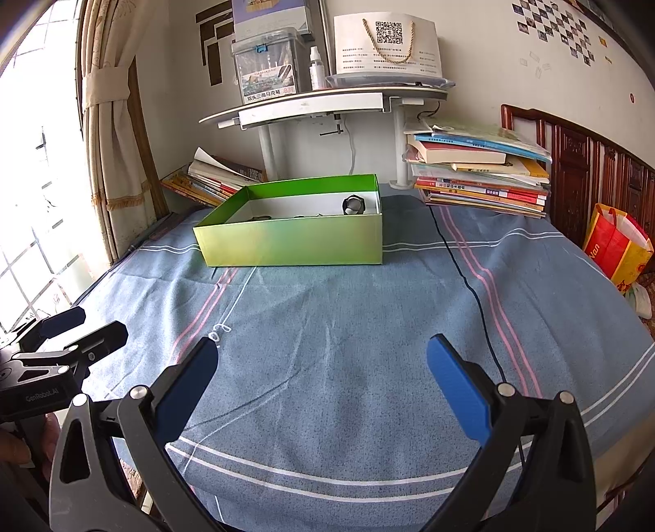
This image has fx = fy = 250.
* **the spot at pixel (377, 393)/the jewelry @ (353, 204) closer to camera:** the spot at pixel (377, 393)
* **the spot at pixel (222, 82) depth (from camera):** 55.2 centimetres
* **depth of the spot at pixel (285, 145):** 65.2 centimetres
* **camera range to the spot at pixel (219, 221):** 41.2 centimetres
* **camera depth of the spot at pixel (344, 352):** 22.4 centimetres
* **Distance (the jewelry @ (353, 204), the spot at pixel (222, 82)):** 55.6 centimetres
